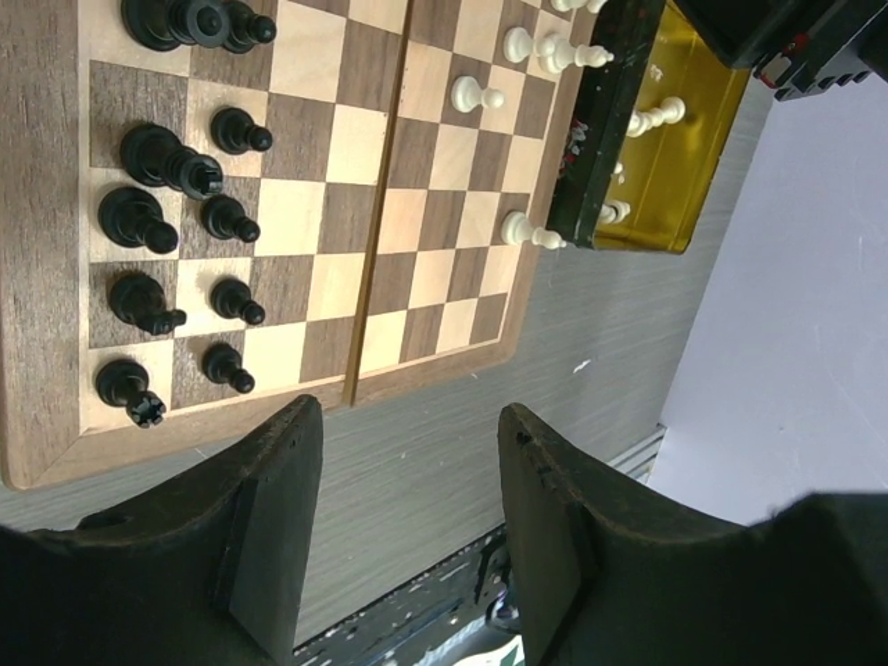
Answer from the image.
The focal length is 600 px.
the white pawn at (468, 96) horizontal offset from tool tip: Right 2.6 centimeters.
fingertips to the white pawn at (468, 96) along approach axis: 18.1 centimeters.
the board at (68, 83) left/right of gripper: Left.
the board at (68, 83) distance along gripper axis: 8.3 centimeters.
